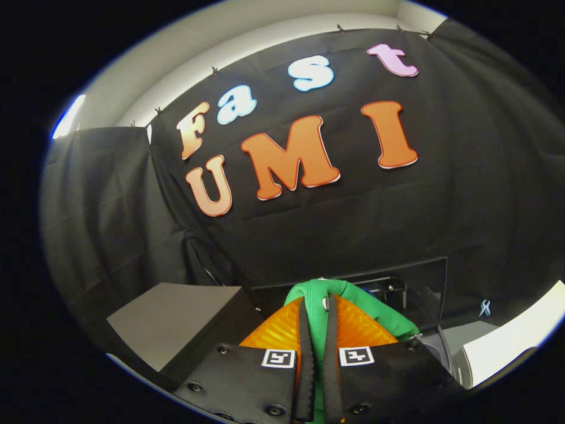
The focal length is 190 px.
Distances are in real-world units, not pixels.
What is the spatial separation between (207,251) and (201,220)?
0.25 meters

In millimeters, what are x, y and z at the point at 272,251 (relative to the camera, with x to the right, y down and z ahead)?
(-57, 228, 970)

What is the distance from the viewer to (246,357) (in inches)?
2.28

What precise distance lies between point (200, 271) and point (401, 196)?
126.9cm

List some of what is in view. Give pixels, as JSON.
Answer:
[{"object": "bunched green garment", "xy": [368, 303]}]

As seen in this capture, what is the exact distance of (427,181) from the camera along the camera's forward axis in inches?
23.32

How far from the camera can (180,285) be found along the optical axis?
0.50 meters

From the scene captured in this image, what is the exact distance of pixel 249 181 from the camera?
896mm

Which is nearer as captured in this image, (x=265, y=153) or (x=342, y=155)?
(x=342, y=155)

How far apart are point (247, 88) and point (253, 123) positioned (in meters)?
0.27

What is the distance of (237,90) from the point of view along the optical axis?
2.734ft

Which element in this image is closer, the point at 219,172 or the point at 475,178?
the point at 475,178

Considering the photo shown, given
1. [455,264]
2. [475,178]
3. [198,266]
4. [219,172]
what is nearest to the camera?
[475,178]

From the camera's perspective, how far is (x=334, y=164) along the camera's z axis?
0.72 meters

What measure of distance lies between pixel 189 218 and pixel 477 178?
5.224 feet

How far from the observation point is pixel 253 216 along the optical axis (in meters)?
0.95

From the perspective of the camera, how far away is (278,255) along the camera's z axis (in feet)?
3.17

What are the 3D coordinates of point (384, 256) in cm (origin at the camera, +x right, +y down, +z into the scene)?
(43.6, 22.2, 73.0)
